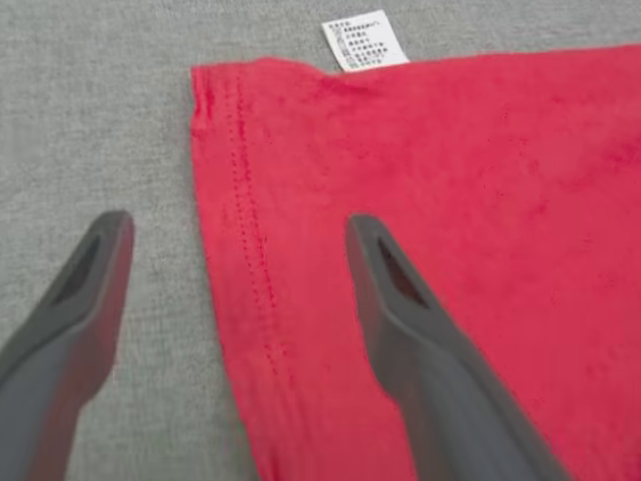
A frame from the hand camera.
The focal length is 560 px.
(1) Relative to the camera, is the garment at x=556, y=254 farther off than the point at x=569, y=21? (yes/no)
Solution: no
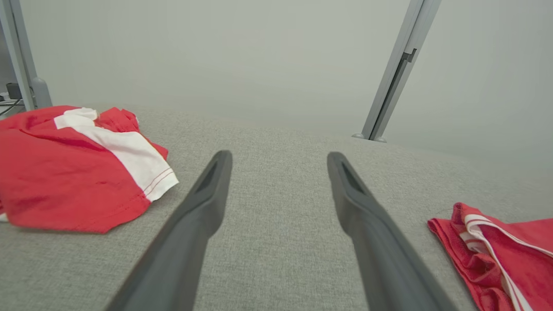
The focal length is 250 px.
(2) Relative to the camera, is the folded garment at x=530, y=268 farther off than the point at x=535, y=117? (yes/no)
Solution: no
